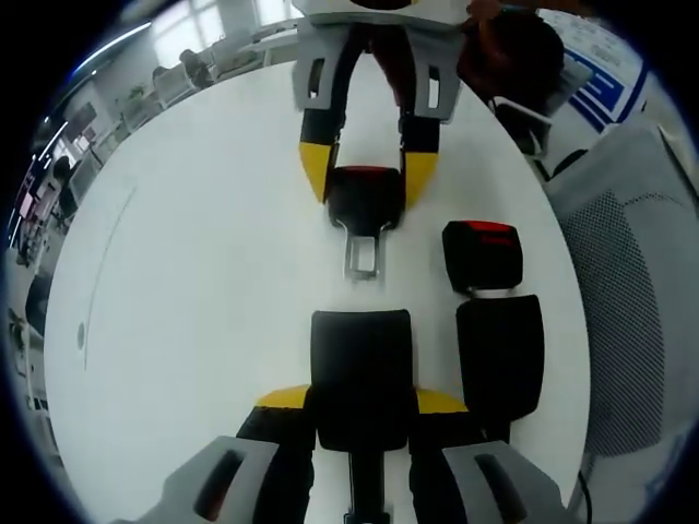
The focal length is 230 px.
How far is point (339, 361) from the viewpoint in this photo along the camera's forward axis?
0.332 ft

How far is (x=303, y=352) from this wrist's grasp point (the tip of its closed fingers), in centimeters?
4.2

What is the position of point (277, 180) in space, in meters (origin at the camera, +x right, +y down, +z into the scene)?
(-0.071, -0.086, 0.181)

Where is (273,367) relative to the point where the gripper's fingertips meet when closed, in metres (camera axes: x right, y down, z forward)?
(-0.055, -0.005, 0.011)

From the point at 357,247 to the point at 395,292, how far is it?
3.9 centimetres

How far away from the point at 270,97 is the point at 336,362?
38.5 cm

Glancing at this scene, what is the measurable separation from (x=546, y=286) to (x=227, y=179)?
0.303 metres

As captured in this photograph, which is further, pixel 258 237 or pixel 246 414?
pixel 258 237

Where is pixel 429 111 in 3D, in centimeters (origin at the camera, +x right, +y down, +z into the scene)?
(4.2, -9.9, 10.7)

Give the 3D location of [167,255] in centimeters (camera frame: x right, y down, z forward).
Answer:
(-17.5, -2.1, 15.8)

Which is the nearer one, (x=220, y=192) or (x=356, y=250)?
(x=356, y=250)

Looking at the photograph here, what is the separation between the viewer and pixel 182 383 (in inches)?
4.68

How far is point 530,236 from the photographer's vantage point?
6.26 inches

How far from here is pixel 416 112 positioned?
10.9 cm

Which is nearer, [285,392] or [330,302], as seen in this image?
[285,392]

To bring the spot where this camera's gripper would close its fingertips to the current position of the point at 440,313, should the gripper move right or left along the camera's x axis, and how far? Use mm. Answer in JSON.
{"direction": "right", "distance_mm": 47}

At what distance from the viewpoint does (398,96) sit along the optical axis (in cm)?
12.2

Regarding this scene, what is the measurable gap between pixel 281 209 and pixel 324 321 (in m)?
0.106

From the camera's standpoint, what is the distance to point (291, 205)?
0.557 feet

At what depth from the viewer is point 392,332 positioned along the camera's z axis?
0.106 m

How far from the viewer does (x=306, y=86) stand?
103mm

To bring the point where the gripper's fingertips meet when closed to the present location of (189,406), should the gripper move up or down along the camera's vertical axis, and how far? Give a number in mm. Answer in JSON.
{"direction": "down", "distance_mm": 32}

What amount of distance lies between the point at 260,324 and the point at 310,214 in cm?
8.7

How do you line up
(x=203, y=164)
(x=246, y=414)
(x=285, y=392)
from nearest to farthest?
(x=285, y=392) < (x=246, y=414) < (x=203, y=164)

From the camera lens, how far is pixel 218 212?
6.75 inches

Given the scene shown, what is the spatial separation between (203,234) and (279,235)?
0.247ft

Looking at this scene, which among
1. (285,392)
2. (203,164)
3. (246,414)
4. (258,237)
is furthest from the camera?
(203,164)
